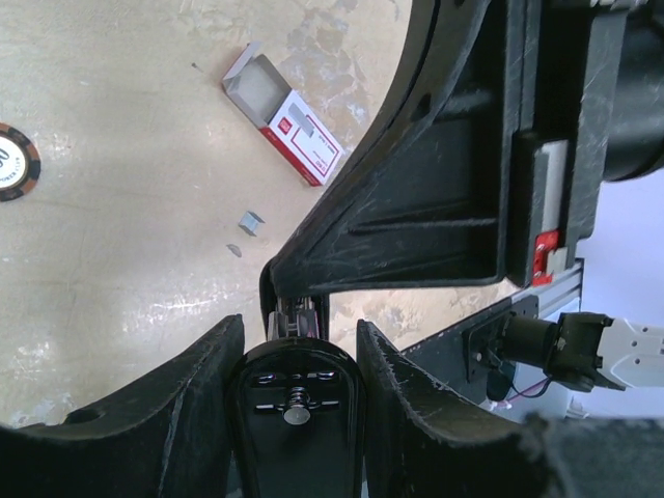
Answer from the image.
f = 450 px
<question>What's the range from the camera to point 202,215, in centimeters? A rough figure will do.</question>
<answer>approx. 30 centimeters</answer>
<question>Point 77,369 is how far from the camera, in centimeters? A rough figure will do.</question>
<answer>approx. 26 centimeters</answer>
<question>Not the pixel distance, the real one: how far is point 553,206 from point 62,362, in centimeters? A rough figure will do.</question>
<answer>approx. 26 centimeters</answer>
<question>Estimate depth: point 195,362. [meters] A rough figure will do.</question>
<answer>approx. 0.10 meters</answer>
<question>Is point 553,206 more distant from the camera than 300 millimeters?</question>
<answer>nope</answer>
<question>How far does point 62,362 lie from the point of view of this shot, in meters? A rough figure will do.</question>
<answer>approx. 0.25 meters</answer>
